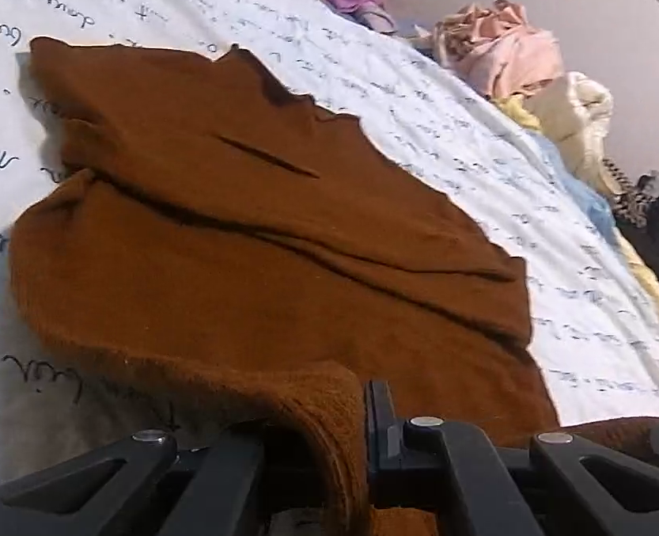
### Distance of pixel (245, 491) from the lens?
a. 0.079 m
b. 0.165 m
a.

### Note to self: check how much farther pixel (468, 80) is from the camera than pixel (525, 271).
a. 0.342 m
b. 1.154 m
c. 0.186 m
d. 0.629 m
d.

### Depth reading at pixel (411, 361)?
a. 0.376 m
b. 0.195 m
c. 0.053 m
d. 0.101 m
a.

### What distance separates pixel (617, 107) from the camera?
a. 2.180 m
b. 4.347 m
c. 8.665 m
a.

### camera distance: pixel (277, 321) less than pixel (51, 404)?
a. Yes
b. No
b.

